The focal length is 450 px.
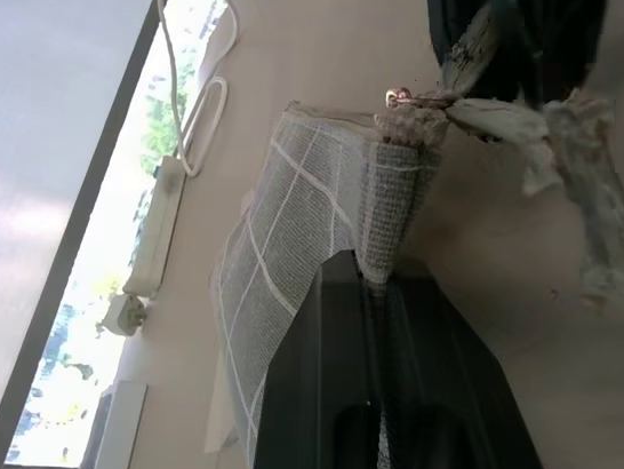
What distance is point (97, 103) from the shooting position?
2.761 feet

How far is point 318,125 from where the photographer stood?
5.81 inches

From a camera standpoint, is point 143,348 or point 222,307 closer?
point 222,307

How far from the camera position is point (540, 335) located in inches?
3.92

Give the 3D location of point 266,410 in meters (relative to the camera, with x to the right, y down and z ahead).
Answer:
(-0.006, 0.025, 0.063)

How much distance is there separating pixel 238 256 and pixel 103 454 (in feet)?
1.002

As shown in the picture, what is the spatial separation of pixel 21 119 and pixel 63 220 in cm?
18.9

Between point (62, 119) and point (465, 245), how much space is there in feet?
2.802

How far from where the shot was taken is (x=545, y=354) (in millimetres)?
98

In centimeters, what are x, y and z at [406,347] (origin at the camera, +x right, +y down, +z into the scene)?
(1.4, 1.6, 6.6)

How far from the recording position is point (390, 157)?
0.070 metres

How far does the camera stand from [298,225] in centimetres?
14.0

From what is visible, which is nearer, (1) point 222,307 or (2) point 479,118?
(2) point 479,118

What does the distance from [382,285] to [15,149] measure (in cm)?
85.4

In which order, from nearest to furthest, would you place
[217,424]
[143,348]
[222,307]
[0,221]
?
1. [222,307]
2. [217,424]
3. [143,348]
4. [0,221]

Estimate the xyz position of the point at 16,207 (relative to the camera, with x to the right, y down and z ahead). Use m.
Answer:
(-0.476, -0.044, 0.732)

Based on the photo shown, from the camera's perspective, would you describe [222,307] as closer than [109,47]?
Yes

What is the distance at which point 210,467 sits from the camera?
0.240m

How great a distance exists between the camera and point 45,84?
0.803m

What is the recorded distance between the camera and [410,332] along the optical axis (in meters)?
0.067

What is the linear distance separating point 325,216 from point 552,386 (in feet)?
0.227

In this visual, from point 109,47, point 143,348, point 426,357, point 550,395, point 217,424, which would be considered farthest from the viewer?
point 109,47

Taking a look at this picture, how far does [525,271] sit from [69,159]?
0.840 m
